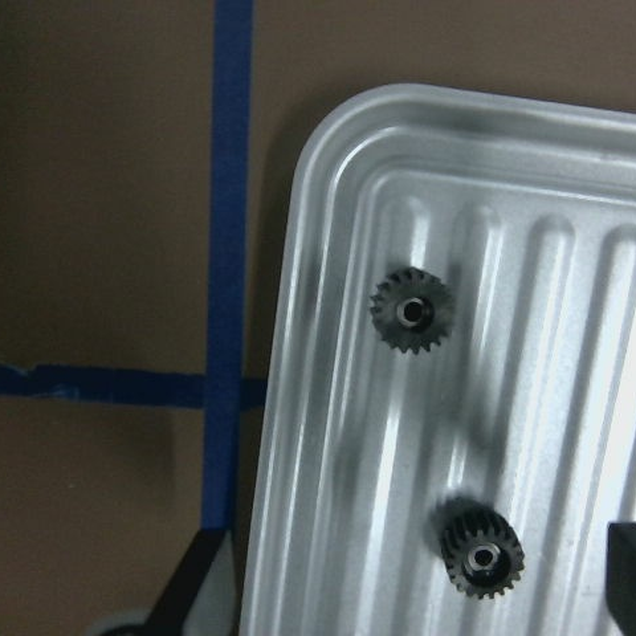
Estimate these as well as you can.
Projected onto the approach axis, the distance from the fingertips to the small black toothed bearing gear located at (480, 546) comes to 1.8 cm.
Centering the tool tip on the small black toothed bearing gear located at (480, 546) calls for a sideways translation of 2.0 cm right.
